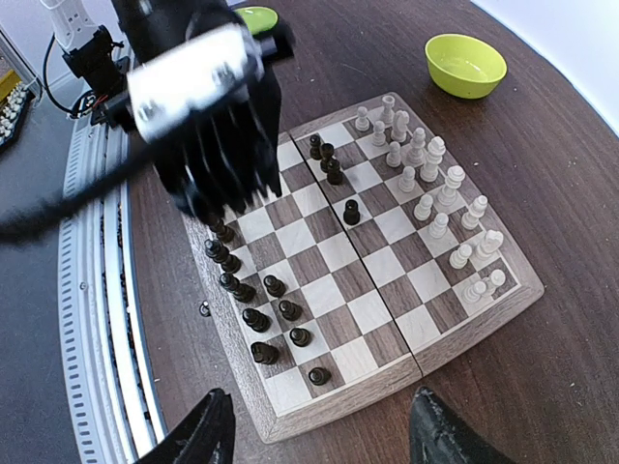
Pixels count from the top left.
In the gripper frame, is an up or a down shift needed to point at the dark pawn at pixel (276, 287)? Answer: Go down.
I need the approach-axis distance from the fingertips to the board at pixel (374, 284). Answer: Around 17.3 cm forward.
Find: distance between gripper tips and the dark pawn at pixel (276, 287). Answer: It measures 18.9 cm.
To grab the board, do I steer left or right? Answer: My answer: right.
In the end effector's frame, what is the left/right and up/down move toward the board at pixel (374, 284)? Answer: Shift 5.0 cm right and 6.7 cm down.
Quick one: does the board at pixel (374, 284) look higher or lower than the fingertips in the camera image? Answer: The board at pixel (374, 284) is higher in the camera image.
